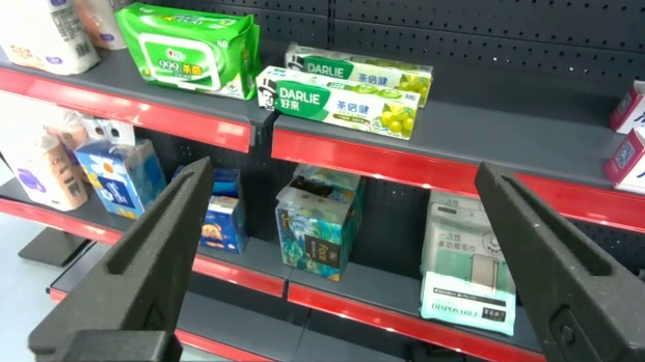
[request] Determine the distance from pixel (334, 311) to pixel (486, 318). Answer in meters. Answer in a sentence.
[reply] In the real scene, pixel (334, 311) and pixel (486, 318) are separated by 0.286 meters, point to point.
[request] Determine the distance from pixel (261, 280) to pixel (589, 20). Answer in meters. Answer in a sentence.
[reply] In the real scene, pixel (261, 280) and pixel (589, 20) are separated by 0.728 meters, point to point.
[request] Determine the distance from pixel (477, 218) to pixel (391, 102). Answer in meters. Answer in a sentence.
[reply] In the real scene, pixel (477, 218) and pixel (391, 102) are separated by 0.410 meters, point to point.
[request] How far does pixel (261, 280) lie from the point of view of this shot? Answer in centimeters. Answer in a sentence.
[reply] Relative to the camera, pixel (261, 280) sits at a depth of 70.4 centimeters.
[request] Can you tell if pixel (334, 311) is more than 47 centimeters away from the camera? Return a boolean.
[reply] true
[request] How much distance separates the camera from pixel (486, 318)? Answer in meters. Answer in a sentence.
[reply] In camera coordinates, pixel (486, 318) has a depth of 0.632 meters.
